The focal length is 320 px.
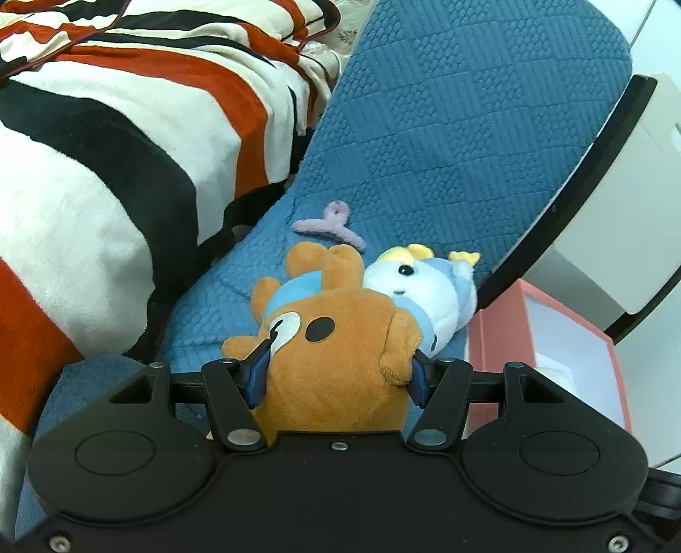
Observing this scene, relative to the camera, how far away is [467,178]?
1.420 feet

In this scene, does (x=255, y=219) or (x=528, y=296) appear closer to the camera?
(x=528, y=296)

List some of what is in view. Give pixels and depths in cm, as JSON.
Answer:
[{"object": "blue quilted cover", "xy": [447, 128], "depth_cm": 40.2}, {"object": "striped blanket", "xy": [128, 149], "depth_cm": 23.1}, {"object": "orange plush toy", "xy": [336, 362], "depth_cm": 12.1}]

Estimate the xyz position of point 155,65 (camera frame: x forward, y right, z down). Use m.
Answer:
(0.326, -0.264, -0.283)

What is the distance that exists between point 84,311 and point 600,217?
0.597 meters

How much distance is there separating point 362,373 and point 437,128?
1.290 feet

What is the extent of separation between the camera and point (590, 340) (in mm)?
467

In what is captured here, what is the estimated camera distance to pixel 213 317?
0.339 m

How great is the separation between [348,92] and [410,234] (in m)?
0.243

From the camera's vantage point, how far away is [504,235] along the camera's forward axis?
45.2 cm

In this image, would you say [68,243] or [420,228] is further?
[420,228]

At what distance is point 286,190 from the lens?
1.834 ft

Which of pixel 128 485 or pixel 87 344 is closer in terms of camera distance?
pixel 128 485

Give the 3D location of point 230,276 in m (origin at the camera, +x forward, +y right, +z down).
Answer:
(0.391, -0.142, 0.014)

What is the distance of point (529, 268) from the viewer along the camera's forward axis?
0.423 meters

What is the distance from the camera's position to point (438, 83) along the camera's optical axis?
371 millimetres

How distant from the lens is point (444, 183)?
452 mm

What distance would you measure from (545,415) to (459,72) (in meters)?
0.432
